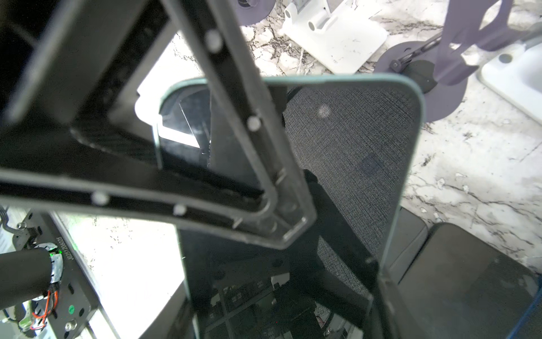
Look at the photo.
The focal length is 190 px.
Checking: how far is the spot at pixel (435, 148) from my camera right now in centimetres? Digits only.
18
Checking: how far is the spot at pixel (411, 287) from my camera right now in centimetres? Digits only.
16
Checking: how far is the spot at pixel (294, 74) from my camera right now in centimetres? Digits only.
23
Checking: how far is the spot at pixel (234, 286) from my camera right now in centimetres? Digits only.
7
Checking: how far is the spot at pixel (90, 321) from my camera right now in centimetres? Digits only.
25
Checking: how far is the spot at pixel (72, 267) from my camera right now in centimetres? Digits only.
27
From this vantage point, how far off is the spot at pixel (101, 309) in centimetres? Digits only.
25
